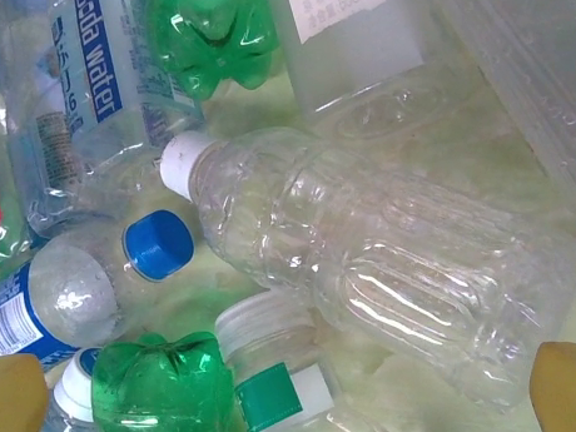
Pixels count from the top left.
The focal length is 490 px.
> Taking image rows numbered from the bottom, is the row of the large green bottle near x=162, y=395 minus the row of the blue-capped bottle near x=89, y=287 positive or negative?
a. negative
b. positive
a
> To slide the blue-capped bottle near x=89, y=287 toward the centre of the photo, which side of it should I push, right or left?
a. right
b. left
b
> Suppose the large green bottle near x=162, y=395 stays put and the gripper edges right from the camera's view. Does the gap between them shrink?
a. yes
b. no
b
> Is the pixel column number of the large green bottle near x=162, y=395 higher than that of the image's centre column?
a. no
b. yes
a
